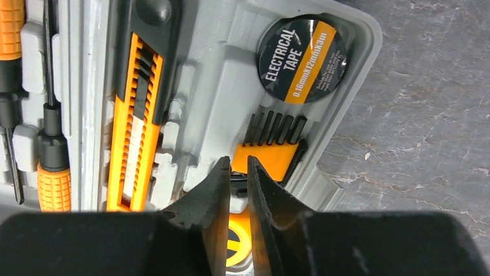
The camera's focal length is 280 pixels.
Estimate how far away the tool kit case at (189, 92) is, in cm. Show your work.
Physical span ≈ 15.0 cm
Opposite edges: (55, 93), (357, 91)
Span in pixels = √((357 − 55)² + (93 − 91)²) = 302 px
Distance = focal length × physical span / span in pixels = 280 × 15.0 / 302 = 13.9 cm
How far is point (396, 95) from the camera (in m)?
0.162
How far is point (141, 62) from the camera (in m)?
0.128
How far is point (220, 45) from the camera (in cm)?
13.8
